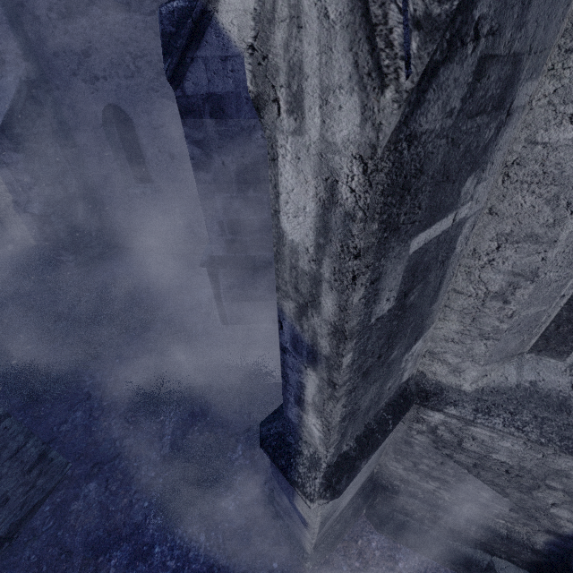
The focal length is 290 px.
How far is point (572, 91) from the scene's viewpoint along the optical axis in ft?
4.37

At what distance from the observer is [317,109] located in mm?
880

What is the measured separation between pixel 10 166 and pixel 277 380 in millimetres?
8115

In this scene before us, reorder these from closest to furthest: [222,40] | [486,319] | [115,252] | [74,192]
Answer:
[486,319] < [222,40] < [74,192] < [115,252]

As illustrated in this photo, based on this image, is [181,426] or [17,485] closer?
[17,485]

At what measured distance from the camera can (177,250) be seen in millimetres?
9281

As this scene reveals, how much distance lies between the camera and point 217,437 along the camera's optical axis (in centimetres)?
470

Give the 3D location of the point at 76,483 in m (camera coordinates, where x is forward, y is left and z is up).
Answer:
(4.34, 3.18, -2.99)

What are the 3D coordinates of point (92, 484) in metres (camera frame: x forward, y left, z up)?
(4.32, 2.93, -2.99)

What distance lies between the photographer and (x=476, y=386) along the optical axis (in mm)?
2588

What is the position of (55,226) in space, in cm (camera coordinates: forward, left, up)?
(767, 617, 159)

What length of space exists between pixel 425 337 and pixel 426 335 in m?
0.04

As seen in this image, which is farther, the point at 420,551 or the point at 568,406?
the point at 420,551

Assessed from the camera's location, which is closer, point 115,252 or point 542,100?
point 542,100

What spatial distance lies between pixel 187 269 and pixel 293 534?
7035 millimetres

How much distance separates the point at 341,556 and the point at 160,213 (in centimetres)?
868

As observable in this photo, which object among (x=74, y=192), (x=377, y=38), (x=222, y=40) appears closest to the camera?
(x=377, y=38)

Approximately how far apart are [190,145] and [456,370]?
12.8 feet

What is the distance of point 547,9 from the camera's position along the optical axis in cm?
104

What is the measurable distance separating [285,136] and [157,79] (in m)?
7.25

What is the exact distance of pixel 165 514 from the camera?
401 cm

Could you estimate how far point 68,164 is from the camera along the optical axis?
777cm

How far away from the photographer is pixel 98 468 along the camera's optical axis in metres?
4.50
